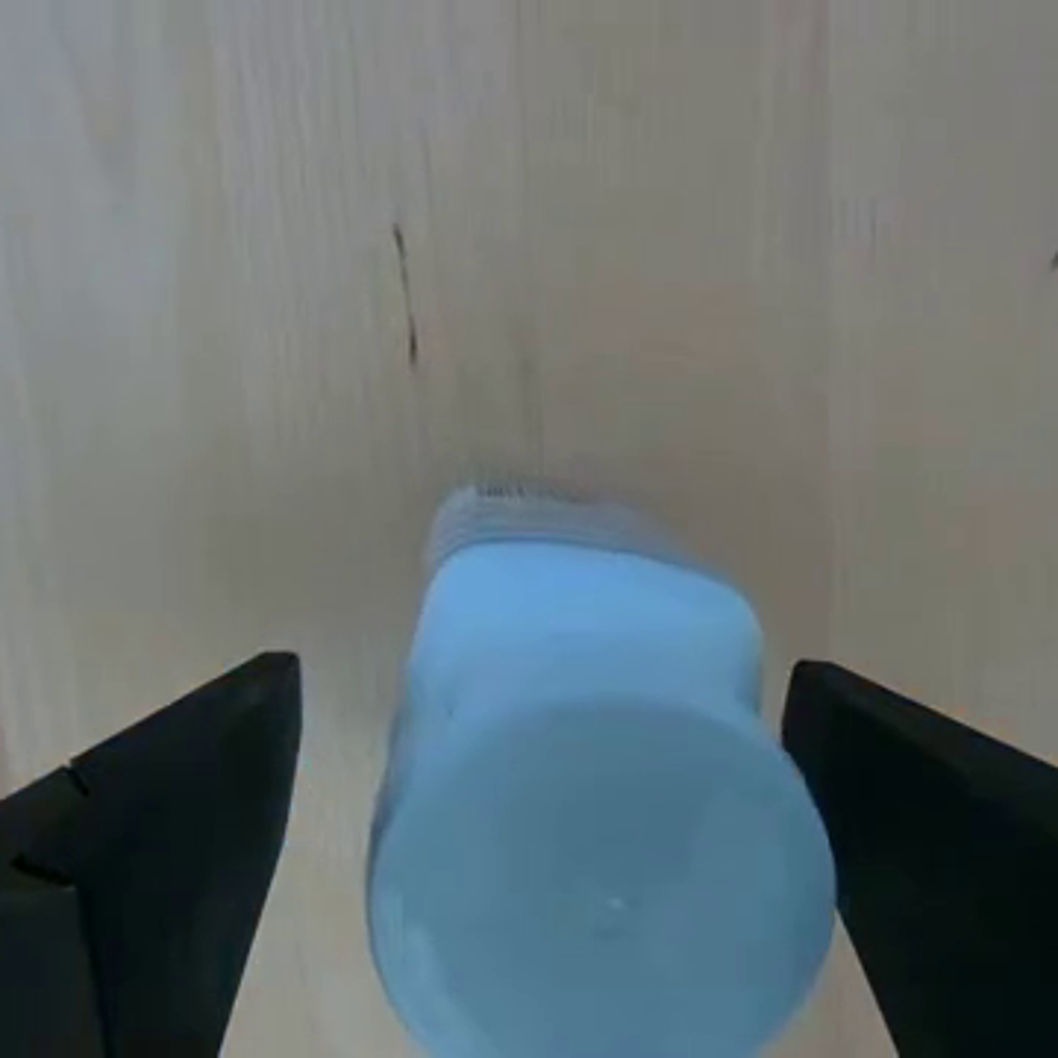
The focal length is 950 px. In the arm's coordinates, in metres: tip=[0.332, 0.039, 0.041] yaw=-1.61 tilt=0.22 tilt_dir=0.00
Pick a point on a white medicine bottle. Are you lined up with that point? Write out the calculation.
White medicine bottle: pixel (598, 792)
Spot straight below the gripper: (548, 704)
Gap right in the picture ≈ 0.001 m
Gap up in the picture ≈ 0.004 m
Picture right, in the arm's axes = (cos(yaw), sin(yaw)) = (cos(-1.61), sin(-1.61)) = (-0.039, -0.999)
Picture up, in the arm's axes = (-sin(yaw), cos(yaw)) = (0.999, -0.039)
Move = gap right × picture right + gap up × picture up = 0.001 × (-0.039, -0.999) + 0.004 × (0.999, -0.039) = (0.004, -0.001) m
Goal = tip + move = (0.332, 0.039) + (0.004, -0.001) = (0.336, 0.038) m
Length of the move = √(0.004² + (-0.001)²) = 0.004 m
Lined up (within 0.02 m)? 0.004 < 0.02, so yes
